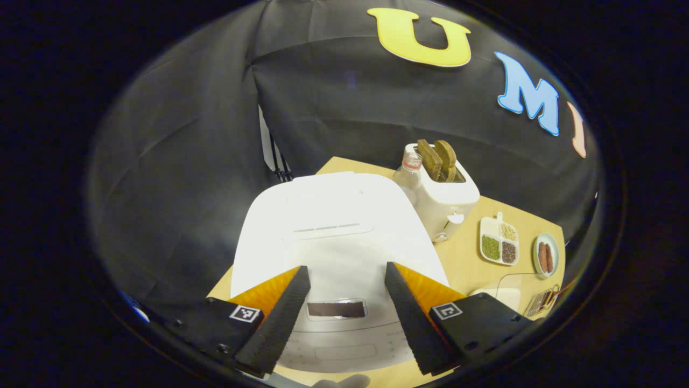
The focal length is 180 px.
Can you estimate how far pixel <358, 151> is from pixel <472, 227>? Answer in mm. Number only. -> 442
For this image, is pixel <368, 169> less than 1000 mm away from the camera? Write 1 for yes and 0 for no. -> 1
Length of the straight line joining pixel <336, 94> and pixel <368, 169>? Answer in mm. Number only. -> 284
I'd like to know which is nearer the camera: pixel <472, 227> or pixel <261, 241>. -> pixel <261, 241>
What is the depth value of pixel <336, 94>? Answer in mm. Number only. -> 406
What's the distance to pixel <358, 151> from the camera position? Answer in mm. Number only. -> 521
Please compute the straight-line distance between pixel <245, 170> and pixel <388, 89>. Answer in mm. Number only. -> 621
